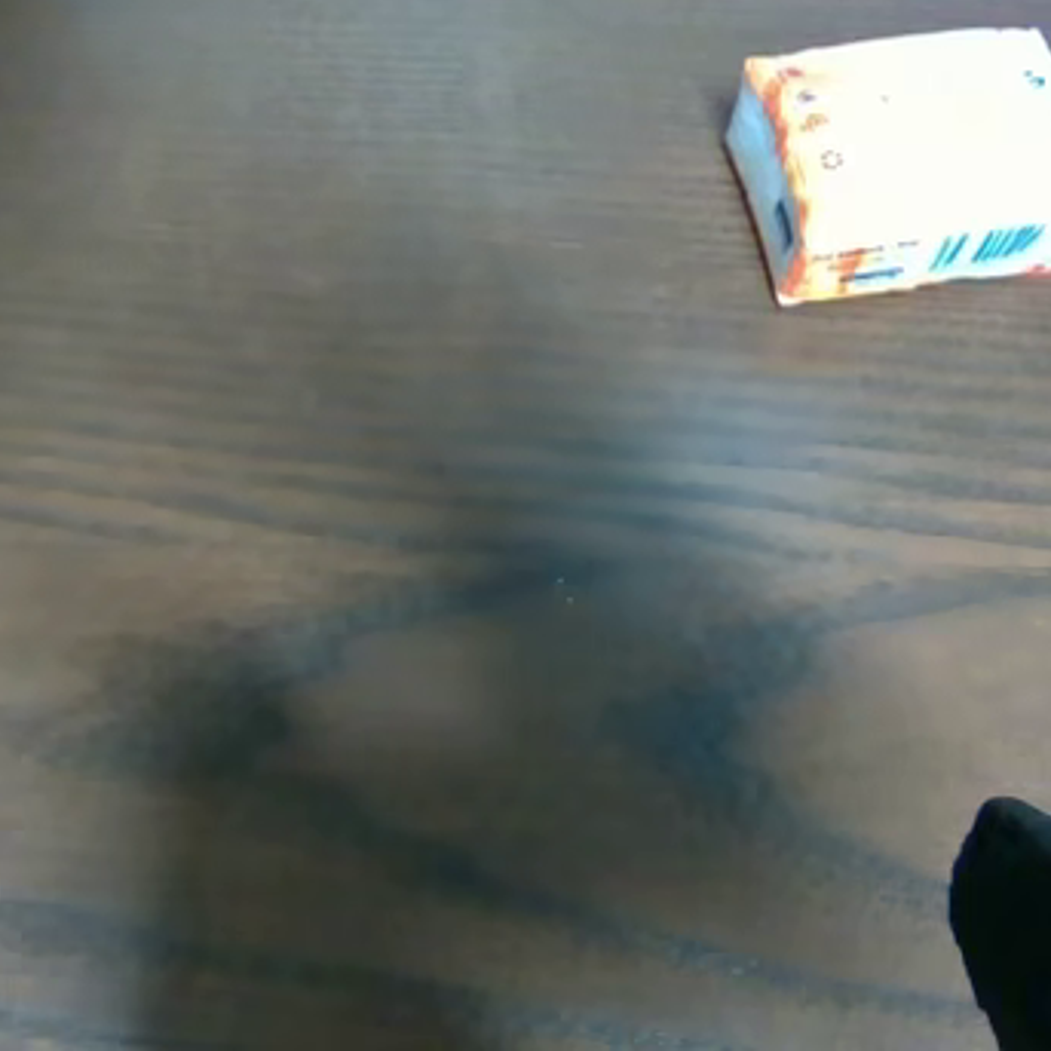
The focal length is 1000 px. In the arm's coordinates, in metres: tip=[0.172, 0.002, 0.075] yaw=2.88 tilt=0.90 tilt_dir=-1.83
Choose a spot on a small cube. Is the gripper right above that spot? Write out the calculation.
Small cube: pixel (923, 151)
Going straight down, the gripper lands at: (460, 906)
Error right in the image: about 0.096 m
Error up in the image: about 0.148 m
Image right, in the arm's axes = (cos(yaw), sin(yaw)) = (cos(2.88), sin(2.88)) = (-0.966, 0.259)
Image up, in the arm's axes = (-sin(yaw), cos(yaw)) = (-0.259, -0.966)
Move = error right * image right + error up * image up = 0.096 * (-0.966, 0.259) + 0.148 * (-0.259, -0.966) = (-0.131, -0.118) m
Goal = tip + move = (0.172, 0.002) + (-0.131, -0.118) = (0.041, -0.116) m
Length of the move = sqrt((-0.131)^2 + (-0.118)^2) = 0.176 m
Lined up (within 0.02 m)? 0.176 >= 0.02, so no
